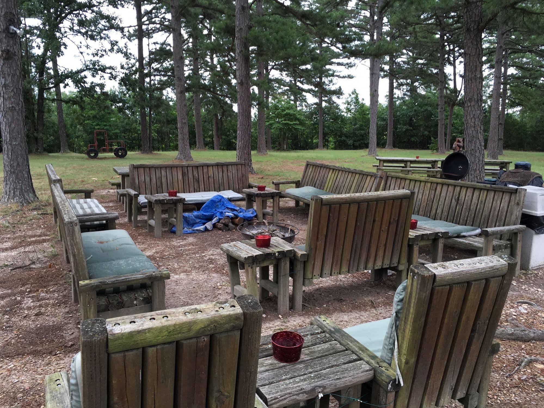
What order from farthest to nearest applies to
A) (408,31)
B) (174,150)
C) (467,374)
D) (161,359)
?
(174,150), (408,31), (467,374), (161,359)

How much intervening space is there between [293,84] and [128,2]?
1075 centimetres

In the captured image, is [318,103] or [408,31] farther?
[318,103]

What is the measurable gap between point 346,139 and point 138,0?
2319 centimetres

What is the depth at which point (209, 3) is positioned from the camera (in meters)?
14.8

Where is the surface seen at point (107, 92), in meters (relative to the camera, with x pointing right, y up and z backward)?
(-8.69, 5.90, -21.98)

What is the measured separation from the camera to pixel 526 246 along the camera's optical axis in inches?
188

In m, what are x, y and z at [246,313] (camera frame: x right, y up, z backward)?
(-0.07, -0.31, -1.18)

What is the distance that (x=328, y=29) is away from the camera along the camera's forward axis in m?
11.5

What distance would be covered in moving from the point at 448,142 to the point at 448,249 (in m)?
26.2

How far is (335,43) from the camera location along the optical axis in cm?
1195

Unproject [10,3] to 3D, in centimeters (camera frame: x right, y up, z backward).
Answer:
(-499, 382, -794)

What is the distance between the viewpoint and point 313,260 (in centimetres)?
352

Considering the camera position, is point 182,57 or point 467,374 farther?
point 182,57

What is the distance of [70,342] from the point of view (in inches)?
121

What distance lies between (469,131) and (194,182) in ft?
17.8

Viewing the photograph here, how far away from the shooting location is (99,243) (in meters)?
3.83

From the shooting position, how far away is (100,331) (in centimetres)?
104

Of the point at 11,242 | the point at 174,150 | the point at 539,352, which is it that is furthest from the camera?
the point at 174,150

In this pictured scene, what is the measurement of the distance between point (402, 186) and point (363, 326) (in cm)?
431

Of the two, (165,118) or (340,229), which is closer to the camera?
(340,229)

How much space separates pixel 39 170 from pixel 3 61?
725cm

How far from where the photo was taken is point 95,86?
70.3 ft
